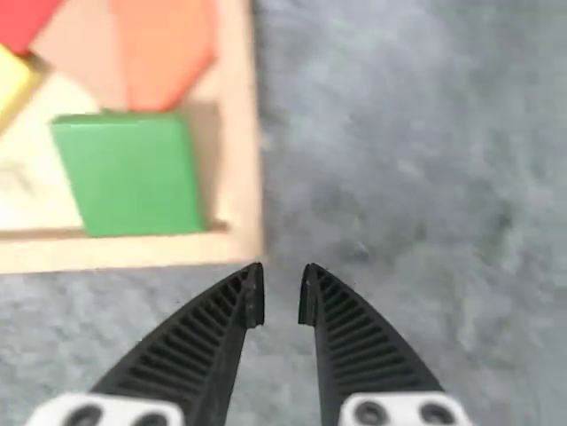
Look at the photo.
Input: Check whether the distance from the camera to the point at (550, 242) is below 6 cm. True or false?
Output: false
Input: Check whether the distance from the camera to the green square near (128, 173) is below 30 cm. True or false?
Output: true
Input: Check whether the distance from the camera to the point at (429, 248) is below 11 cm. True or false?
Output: false
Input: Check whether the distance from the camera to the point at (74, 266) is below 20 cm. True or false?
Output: true
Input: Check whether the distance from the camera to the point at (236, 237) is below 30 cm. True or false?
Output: true
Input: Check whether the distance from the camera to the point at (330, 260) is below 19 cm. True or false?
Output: true
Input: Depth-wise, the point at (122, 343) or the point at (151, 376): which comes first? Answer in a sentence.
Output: The nearer to the camera, of the point at (122, 343) and the point at (151, 376), is the point at (151, 376).
